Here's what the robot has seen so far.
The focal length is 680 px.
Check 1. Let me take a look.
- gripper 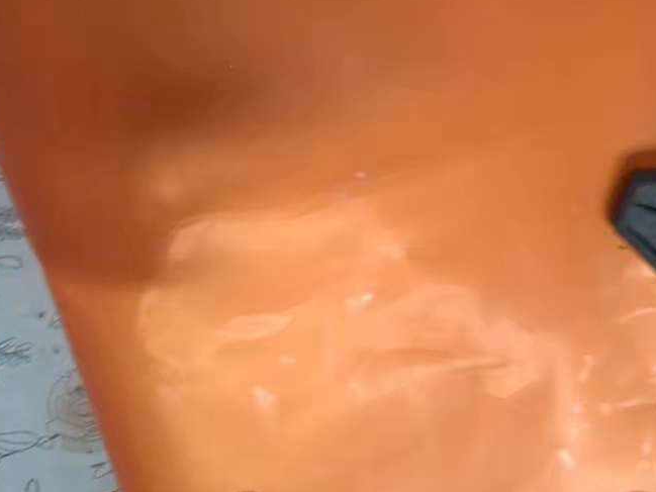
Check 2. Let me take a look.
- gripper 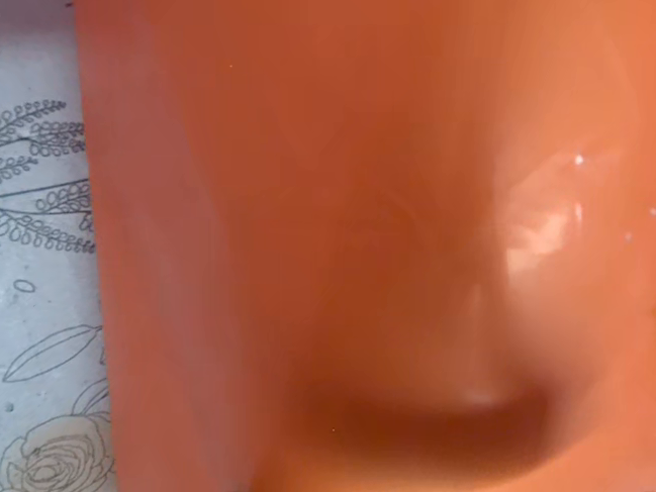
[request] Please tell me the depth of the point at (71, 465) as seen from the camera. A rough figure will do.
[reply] approximately 190mm
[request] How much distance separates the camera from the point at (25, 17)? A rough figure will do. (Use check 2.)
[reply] approximately 140mm
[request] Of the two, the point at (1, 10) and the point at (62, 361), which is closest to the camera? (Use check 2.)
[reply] the point at (1, 10)
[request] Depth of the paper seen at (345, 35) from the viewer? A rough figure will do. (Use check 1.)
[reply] approximately 126mm
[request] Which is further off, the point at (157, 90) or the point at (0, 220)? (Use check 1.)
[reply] the point at (0, 220)
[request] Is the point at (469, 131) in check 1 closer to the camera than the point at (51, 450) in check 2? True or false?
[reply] true
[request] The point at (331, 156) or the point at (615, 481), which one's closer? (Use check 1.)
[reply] the point at (331, 156)
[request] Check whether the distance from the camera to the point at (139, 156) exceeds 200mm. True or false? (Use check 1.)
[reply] false
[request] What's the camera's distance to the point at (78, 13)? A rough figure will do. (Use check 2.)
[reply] approximately 139mm
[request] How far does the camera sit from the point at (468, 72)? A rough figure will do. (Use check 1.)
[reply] approximately 134mm
